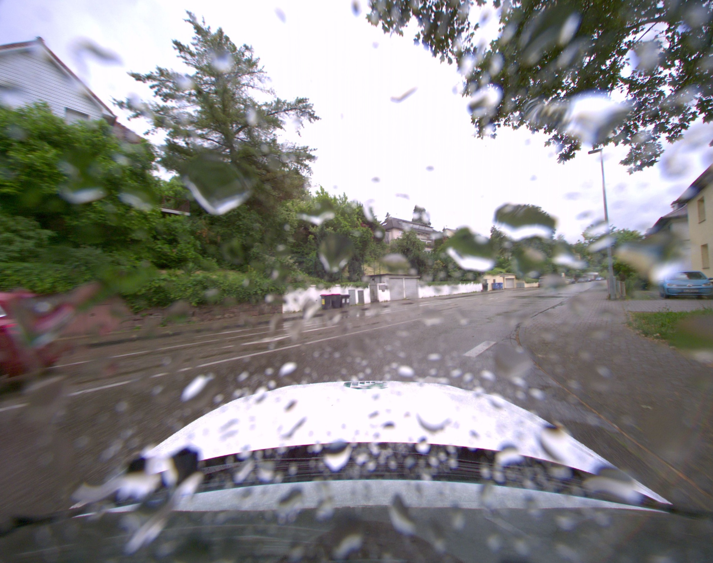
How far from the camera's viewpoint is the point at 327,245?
1975 cm

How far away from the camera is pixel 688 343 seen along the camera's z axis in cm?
495

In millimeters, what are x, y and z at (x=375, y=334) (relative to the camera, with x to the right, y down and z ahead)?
(407, 1568, 7737)

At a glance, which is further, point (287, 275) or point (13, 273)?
point (287, 275)

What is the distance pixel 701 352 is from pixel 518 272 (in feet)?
206

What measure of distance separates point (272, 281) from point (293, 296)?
186 centimetres

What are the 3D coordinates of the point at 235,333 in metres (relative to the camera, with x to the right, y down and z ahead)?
(-6.65, 2.77, 14.11)

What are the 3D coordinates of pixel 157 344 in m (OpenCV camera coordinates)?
(-8.84, 2.74, 11.56)

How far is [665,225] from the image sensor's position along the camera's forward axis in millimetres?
27208

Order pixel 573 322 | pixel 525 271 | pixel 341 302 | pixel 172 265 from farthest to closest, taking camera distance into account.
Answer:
pixel 525 271, pixel 341 302, pixel 172 265, pixel 573 322

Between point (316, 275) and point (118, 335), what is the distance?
37.9ft

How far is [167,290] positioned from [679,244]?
39231mm

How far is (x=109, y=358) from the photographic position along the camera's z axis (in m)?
10.4

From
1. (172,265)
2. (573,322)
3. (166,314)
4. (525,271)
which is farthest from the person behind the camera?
(525,271)

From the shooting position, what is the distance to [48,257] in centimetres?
1035

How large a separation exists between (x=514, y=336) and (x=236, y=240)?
17.1 m

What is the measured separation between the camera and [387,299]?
24.9m

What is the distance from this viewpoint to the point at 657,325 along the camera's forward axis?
6.37 meters

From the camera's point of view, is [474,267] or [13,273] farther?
[474,267]

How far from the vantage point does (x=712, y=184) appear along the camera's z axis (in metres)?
15.4

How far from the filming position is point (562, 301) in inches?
655

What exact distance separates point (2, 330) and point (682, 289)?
23.7 meters

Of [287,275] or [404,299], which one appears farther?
[404,299]
